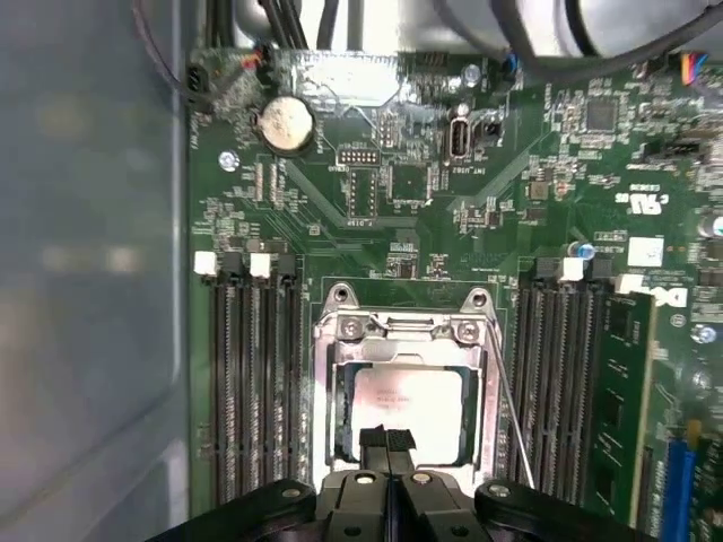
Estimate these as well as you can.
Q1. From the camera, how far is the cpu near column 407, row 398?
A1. 17.9 cm.

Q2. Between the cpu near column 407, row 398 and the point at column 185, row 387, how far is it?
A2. 9.2 cm.

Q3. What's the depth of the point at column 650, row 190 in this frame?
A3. 17.8 cm.

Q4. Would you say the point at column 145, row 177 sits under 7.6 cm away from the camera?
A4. No.

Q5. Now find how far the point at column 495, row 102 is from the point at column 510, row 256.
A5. 6.2 cm.

